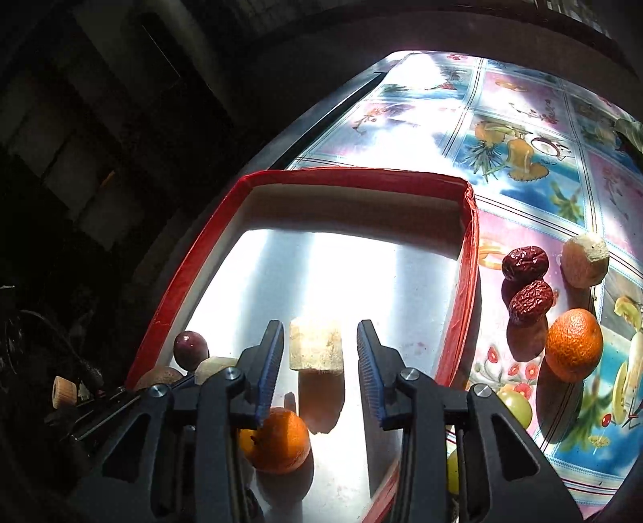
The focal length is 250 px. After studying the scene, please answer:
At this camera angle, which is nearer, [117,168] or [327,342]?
[327,342]

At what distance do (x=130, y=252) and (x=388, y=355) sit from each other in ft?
6.34

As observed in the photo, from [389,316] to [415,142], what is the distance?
175mm

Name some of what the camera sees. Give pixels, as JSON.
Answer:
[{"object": "fruit-print tablecloth", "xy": [519, 133]}]

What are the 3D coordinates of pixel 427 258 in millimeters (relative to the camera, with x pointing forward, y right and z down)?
(143, 65, -2)

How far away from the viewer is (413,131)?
221mm

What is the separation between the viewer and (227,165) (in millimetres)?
1236

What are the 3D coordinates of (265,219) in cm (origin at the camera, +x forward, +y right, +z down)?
(22.1, -5.1, -3.9)

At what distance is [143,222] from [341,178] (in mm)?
1872

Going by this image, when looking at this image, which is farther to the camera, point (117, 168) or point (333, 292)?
point (117, 168)

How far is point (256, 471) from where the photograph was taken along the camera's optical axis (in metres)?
0.10

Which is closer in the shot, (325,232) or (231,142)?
(325,232)

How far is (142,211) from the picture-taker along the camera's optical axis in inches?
57.07

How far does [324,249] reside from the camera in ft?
0.58

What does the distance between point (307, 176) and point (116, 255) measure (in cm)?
192.5

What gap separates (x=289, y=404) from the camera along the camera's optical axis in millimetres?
126

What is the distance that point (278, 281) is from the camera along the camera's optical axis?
17.8 centimetres

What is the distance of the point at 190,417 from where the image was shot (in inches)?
2.47
